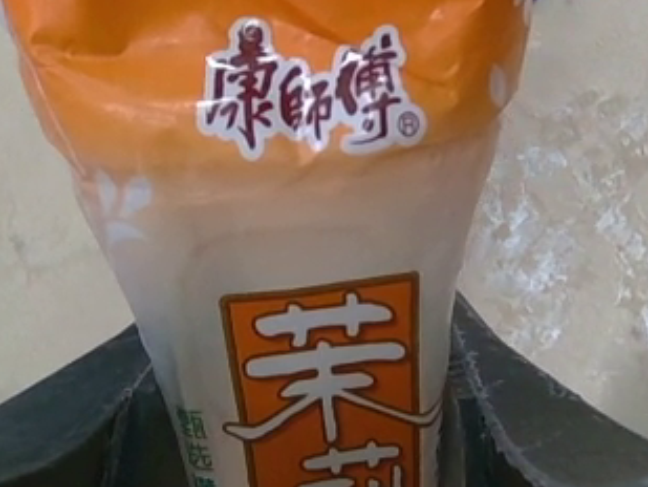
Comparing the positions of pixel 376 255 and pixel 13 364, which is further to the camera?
pixel 13 364

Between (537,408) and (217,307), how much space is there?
35 mm

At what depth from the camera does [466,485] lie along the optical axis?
0.080 m

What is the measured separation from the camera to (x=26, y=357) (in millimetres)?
442

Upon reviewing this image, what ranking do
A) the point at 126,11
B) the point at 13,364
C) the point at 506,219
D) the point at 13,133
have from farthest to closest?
the point at 13,133 > the point at 13,364 > the point at 506,219 > the point at 126,11

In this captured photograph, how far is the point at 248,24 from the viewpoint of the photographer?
0.238 ft

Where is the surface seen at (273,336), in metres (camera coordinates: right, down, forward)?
(-0.005, 0.009, 0.087)

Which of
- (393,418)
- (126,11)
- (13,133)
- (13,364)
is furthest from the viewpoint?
(13,133)

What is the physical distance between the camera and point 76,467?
0.070 meters

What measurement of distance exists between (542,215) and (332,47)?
0.285 meters

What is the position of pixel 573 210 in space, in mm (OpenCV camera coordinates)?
(104, -14, 337)

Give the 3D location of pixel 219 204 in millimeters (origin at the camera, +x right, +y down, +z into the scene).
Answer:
(-10, -4, 77)

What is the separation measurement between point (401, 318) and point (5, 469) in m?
0.041

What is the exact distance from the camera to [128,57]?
0.241 feet

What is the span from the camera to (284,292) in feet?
0.275

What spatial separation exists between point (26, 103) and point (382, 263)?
18.84 inches

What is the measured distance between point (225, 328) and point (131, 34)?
1.24 inches

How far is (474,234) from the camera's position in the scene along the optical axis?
0.353 meters

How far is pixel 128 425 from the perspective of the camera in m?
0.084

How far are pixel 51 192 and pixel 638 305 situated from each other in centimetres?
32.6

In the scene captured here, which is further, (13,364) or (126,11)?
(13,364)

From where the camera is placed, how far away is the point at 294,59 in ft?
0.239

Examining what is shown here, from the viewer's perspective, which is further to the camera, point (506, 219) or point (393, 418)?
point (506, 219)
